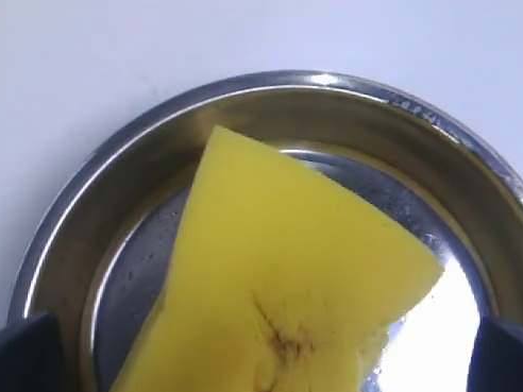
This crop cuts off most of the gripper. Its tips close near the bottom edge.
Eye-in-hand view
Report fingertip-to-plate @ column 95, row 265 range. 138 millimetres
